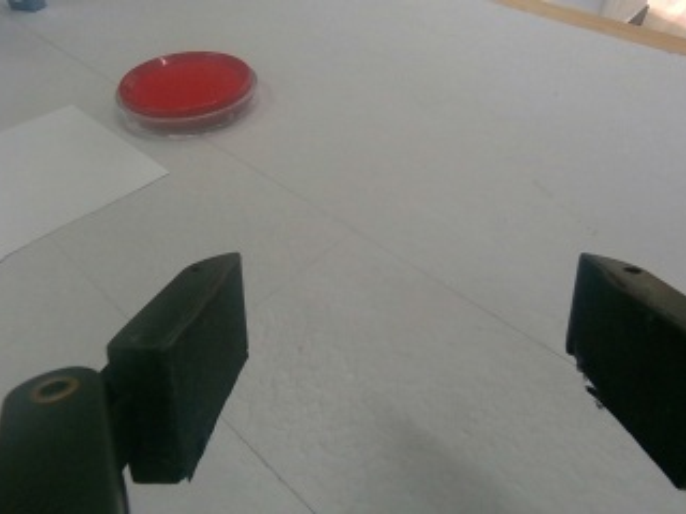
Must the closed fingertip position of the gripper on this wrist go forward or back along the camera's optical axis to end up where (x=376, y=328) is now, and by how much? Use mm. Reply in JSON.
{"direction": "forward", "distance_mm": 59}

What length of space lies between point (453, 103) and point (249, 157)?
5.05 inches

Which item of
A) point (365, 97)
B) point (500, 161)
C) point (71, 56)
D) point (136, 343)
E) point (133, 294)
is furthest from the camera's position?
point (71, 56)

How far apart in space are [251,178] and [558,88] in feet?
0.68

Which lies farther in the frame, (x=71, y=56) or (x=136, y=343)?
(x=71, y=56)

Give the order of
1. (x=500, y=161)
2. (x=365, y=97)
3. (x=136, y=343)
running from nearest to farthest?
(x=136, y=343)
(x=500, y=161)
(x=365, y=97)

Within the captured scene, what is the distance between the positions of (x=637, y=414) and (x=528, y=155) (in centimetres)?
19.2

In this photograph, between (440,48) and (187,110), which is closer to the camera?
(187,110)

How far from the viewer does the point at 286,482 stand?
13.5 centimetres

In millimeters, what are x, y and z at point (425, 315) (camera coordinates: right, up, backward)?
(31, -22, -174)

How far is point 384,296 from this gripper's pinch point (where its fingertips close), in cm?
7.0

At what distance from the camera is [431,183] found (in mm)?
228

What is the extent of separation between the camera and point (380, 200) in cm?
22.1

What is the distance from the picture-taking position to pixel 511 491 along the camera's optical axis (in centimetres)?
13.0

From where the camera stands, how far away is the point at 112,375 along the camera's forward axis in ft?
0.21

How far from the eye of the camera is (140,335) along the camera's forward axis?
0.07 meters

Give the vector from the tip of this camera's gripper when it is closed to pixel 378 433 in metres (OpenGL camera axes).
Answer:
(-0.003, -0.048, -0.032)

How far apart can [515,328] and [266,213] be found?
0.389 feet

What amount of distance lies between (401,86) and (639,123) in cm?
14.4

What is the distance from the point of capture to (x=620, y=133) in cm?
25.6

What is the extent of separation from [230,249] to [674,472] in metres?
0.17

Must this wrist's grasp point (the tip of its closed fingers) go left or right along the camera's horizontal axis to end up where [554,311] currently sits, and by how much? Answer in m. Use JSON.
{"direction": "right", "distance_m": 0.066}

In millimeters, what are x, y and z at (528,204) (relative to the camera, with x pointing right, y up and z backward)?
(88, 25, -216)

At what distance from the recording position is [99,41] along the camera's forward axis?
0.35 meters

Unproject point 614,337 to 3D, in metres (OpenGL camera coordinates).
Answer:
(0.049, -0.015, -0.082)

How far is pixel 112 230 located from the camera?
0.21 m
